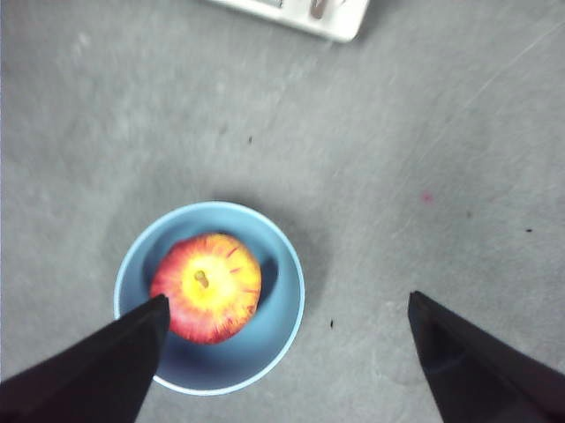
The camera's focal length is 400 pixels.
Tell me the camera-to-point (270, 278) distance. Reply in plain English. Estimated at 11.7 inches.
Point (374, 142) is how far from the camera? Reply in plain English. Its depth is about 13.8 inches.
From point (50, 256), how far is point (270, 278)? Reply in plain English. About 6.7 inches, straight-line.
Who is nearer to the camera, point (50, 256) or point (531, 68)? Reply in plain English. Point (50, 256), it seems.
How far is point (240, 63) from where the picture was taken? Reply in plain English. Estimated at 14.1 inches.
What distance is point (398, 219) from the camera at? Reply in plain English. The depth is 13.2 inches.
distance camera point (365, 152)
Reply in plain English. 13.6 inches.
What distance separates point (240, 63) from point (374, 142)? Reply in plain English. Approximately 5.5 inches.
